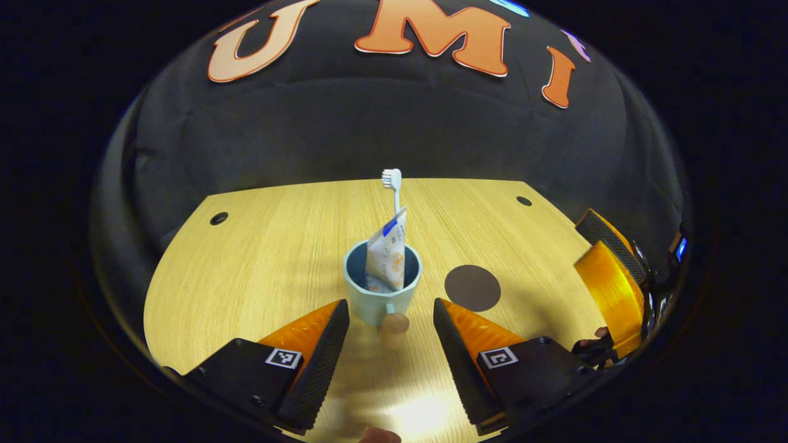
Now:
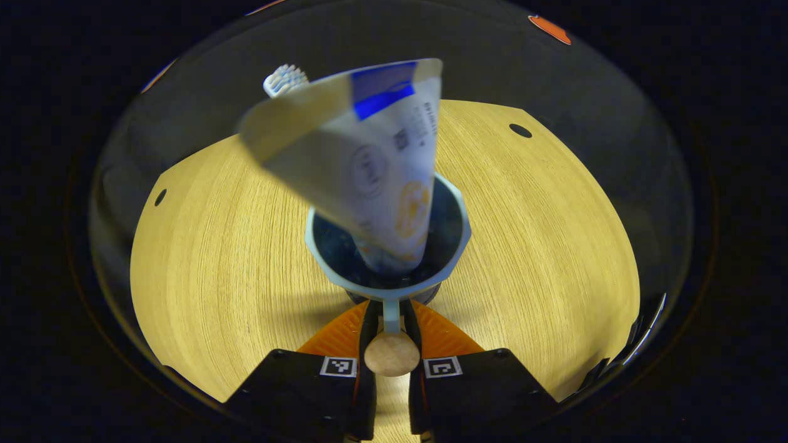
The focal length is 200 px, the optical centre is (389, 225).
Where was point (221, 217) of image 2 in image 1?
[239, 258]
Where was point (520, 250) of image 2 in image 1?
[538, 299]
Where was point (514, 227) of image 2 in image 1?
[530, 281]
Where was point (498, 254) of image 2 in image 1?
[521, 305]
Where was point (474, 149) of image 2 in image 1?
[488, 216]
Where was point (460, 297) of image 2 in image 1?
hidden
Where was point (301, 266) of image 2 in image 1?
hidden
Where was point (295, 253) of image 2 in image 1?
hidden
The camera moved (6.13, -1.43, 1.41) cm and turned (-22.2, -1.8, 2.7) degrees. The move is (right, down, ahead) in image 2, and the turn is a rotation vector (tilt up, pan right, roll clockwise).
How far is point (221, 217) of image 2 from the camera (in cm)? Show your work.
In image 1: (239, 258)
Lens distortion: too large to triangulate
Depth by eye ~ 28.1 cm
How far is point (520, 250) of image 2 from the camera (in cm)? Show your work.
In image 1: (538, 299)
Lens distortion: too large to triangulate
Depth by eye ~ 25.4 cm
